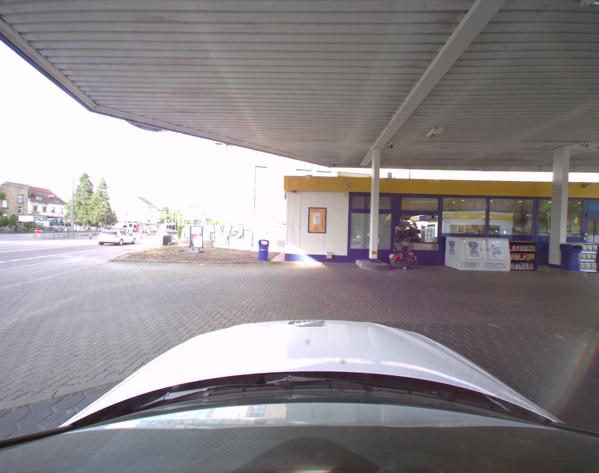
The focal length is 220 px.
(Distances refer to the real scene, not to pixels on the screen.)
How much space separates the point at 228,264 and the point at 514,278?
33.4ft

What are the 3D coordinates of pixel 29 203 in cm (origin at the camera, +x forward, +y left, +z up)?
(6196, 7586, 858)

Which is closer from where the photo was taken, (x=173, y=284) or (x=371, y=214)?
(x=173, y=284)

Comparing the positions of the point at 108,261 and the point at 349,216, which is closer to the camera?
the point at 349,216

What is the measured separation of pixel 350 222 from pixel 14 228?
60.0m

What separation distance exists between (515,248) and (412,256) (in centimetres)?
421

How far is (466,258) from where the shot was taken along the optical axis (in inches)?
324

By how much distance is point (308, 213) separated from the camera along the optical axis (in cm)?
933

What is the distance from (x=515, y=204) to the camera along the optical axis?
11135 mm

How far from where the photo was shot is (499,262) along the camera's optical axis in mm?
8234

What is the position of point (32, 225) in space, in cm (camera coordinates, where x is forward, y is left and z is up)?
(3867, 4681, 168)

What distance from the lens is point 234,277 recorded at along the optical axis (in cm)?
696

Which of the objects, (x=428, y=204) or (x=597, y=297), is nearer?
(x=597, y=297)

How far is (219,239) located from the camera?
18304 millimetres

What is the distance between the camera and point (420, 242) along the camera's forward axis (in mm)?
9242

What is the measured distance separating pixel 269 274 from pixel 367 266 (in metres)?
3.45

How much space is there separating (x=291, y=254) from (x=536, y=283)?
792cm

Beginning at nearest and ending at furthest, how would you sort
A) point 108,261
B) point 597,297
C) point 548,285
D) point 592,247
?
1. point 597,297
2. point 548,285
3. point 592,247
4. point 108,261

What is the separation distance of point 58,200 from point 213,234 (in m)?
86.5

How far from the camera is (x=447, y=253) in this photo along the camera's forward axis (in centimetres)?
894

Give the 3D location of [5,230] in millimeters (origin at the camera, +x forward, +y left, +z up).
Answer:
(33398, 44420, 725)

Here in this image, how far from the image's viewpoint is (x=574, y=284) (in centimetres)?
652

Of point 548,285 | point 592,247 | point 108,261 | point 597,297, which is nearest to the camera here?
point 597,297
